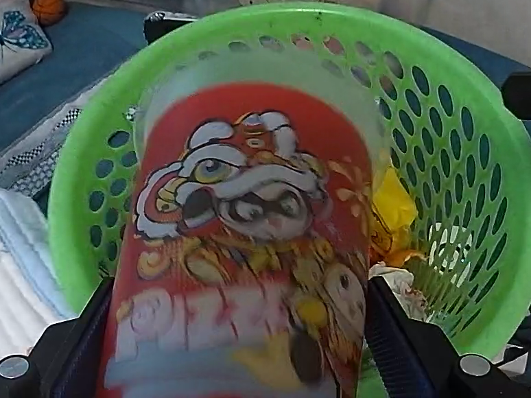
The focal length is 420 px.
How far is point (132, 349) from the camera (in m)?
0.079
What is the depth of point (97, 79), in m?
0.778
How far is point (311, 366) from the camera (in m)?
0.076
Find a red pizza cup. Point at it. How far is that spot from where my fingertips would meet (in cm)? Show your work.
Where the fingertips would meet: at (240, 286), depth ≈ 13.1 cm
Red pizza cup: at (242, 299), depth ≈ 7.9 cm
Forward = object depth - fingertip depth = 7.9 - 13.1 = -5.2 cm
Right of the fingertips ≈ 0.1 cm
Down from the fingertips ≈ -1.1 cm
Distance = sqrt(forward^2 + right^2 + down^2) = sqrt((-5.2)^2 + 0.1^2 + (-1.1)^2) = 5.3 cm
